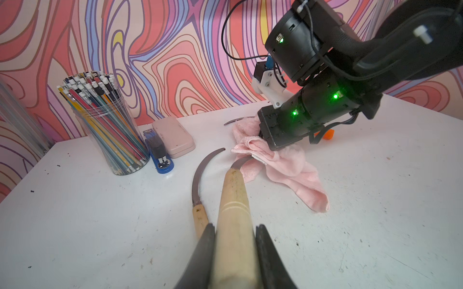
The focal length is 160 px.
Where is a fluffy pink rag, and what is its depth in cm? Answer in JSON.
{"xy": [290, 171], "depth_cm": 28.2}
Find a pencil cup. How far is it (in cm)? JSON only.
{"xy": [106, 121], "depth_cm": 29.7}
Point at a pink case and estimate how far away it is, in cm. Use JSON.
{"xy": [179, 142], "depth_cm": 39.0}
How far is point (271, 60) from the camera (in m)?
0.28
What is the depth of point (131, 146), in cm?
34.7
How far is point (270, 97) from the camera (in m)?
0.27
